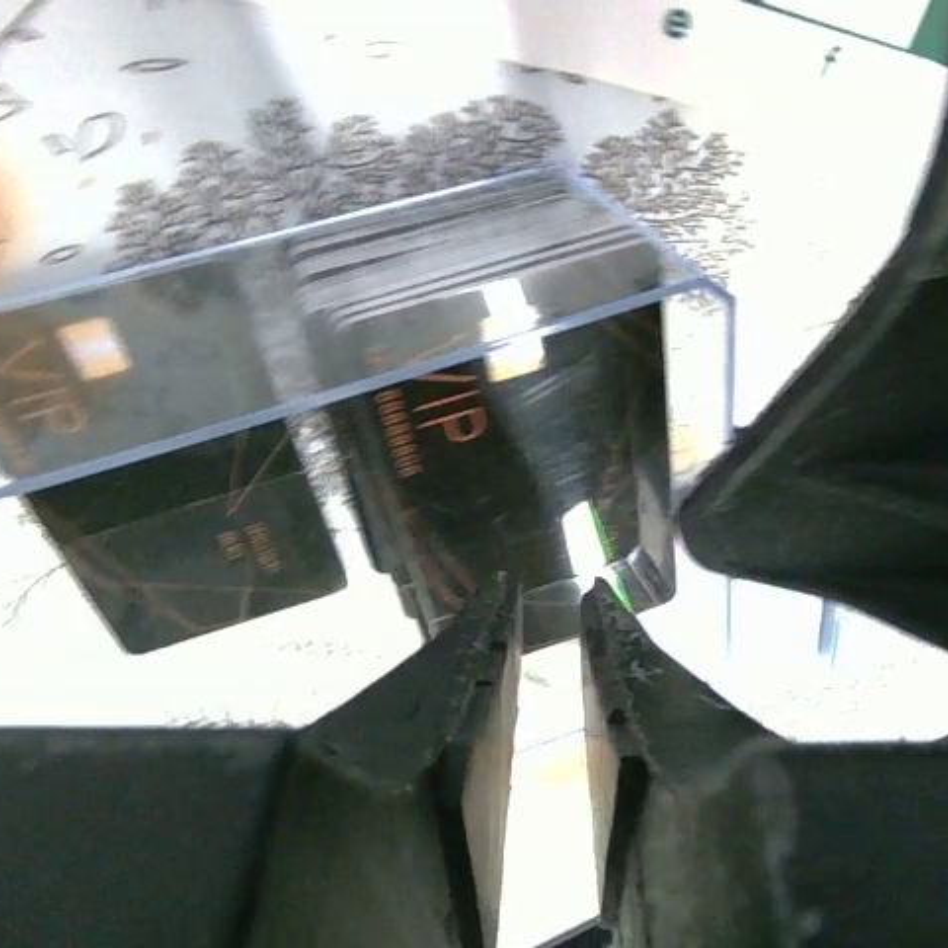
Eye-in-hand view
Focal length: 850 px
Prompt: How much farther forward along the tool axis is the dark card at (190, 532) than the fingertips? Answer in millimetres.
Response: Approx. 28 millimetres.

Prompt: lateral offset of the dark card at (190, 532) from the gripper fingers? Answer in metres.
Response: Left: 0.077 metres.

